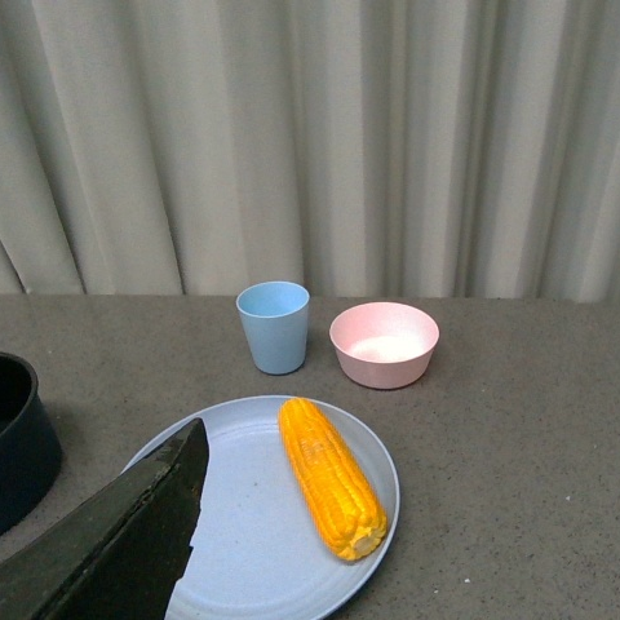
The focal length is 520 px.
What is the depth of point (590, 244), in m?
0.688
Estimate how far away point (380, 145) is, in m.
0.648
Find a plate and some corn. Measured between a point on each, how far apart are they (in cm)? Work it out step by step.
Plate: at (261, 565), depth ≈ 37.2 cm
Corn: at (348, 513), depth ≈ 35.5 cm
Offset in the image plane ≈ 7.8 cm
Depth offset = 37.2 - 35.5 = 1.7 cm
Distance = √(offset in the image plane² + depth offset²) = √(7.8² + 1.7²) = 8.0 cm
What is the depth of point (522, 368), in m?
0.580
